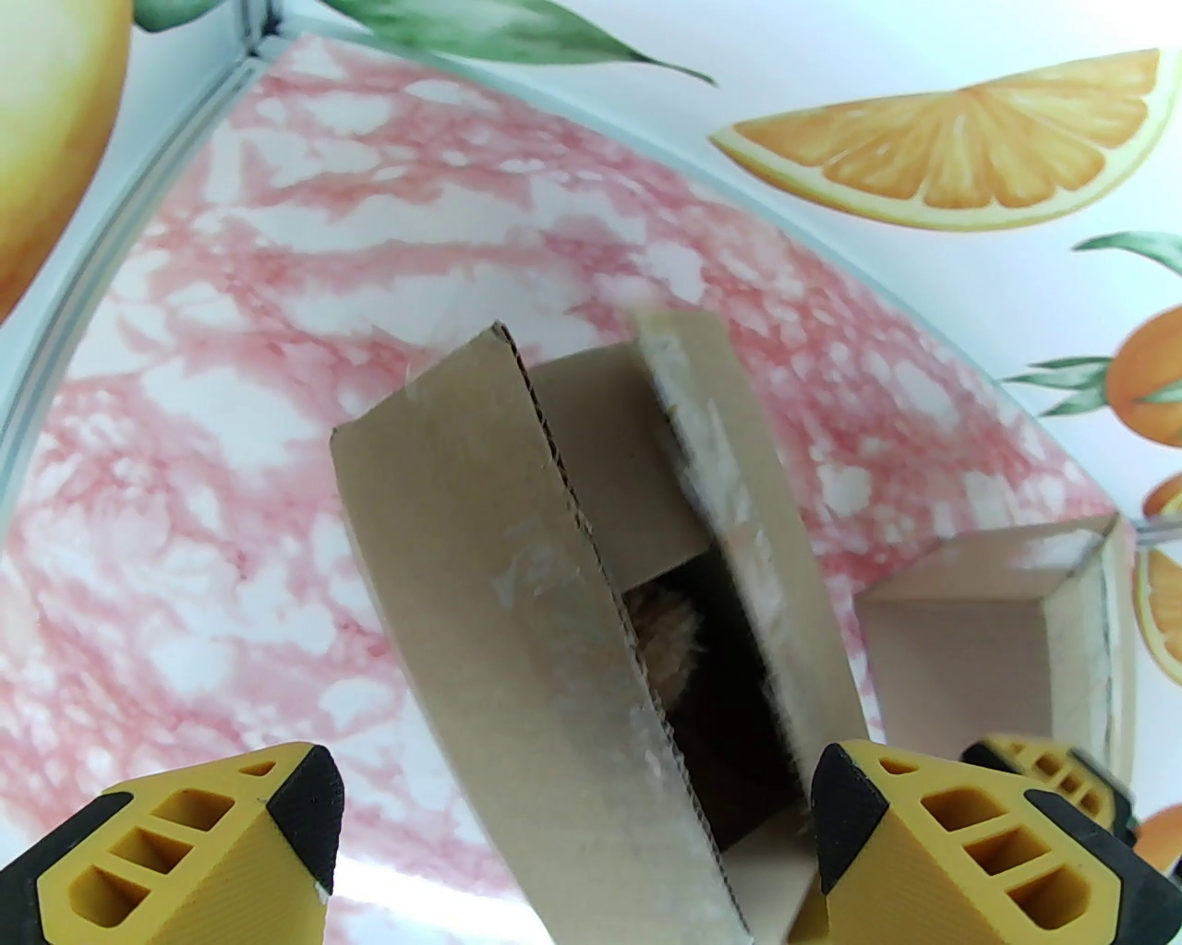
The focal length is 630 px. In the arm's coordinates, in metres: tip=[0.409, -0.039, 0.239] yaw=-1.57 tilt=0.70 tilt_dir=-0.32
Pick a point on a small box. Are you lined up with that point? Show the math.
Small box: pixel (1007, 628)
Spot straight below the gripper: (428, 643)
Offset right in the picture ≈ 0.281 m
Offset up in the picture ≈ -0.006 m (measured in the arm's xy plane; from this camera angle, the point appears above the landing spot)
Picture right, in the arm's axes = (cos(yaw), sin(yaw)) = (cos(-1.57), sin(-1.57)) = (0.001, -1.000)
Picture up, in the arm's axes = (-sin(yaw), cos(yaw)) = (1.000, 0.001)
Move = offset right · picture right + offset up · picture up = 0.281 · (0.001, -1.000) + (-0.006) · (1.000, 0.001) = (-0.006, -0.281) m
Target = tip + move = (0.409, -0.039) + (-0.006, -0.281) = (0.403, -0.320) m
Length of the move = √((-0.006)² + (-0.281)²) = 0.281 m
Lined up (within 0.02 m)? 0.281 ≥ 0.02, so no
